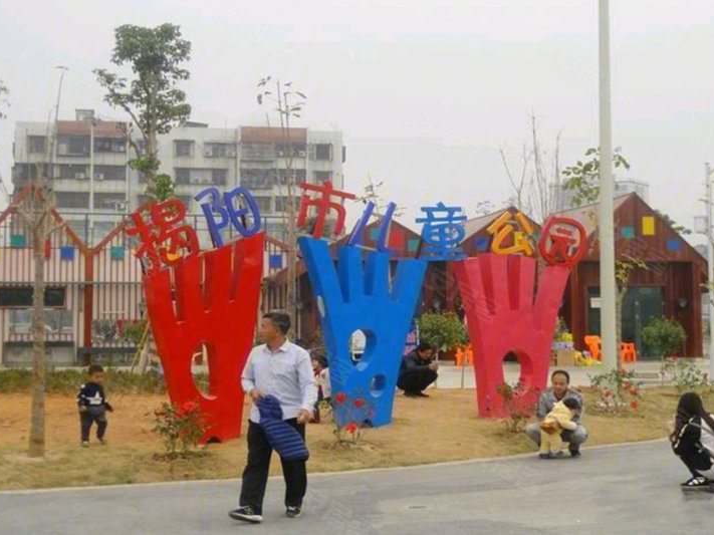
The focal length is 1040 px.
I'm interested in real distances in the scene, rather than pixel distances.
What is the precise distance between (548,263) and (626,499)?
268 inches

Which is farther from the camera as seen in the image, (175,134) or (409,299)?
(175,134)

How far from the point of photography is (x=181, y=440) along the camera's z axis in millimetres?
10265

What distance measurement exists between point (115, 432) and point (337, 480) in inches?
148

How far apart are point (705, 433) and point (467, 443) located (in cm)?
377

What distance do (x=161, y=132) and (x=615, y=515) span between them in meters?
16.4

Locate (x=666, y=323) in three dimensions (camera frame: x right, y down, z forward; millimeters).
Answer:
(9343, 1699, 31473)

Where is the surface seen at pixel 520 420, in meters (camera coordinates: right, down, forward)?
(1.99, 1.85, 12.65)

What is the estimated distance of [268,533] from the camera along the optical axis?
7097 mm

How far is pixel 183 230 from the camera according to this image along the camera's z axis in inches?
486

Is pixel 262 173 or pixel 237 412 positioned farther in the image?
pixel 262 173

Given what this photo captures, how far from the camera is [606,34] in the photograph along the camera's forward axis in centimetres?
1581

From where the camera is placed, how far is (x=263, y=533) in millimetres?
7090

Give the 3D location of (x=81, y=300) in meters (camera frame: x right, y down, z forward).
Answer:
(-8.01, 0.97, 30.34)

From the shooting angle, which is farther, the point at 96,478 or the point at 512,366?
the point at 512,366

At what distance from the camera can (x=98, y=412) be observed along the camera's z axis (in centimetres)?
1137

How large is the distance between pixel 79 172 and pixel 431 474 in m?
46.7

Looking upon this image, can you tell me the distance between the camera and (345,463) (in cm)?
1067

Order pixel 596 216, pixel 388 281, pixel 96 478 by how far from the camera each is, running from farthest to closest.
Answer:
pixel 596 216
pixel 388 281
pixel 96 478

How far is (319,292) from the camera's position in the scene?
12453 mm

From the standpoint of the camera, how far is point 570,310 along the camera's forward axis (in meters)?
32.9

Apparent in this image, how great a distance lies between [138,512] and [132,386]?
8697 millimetres

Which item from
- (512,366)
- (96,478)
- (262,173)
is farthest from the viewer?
(262,173)
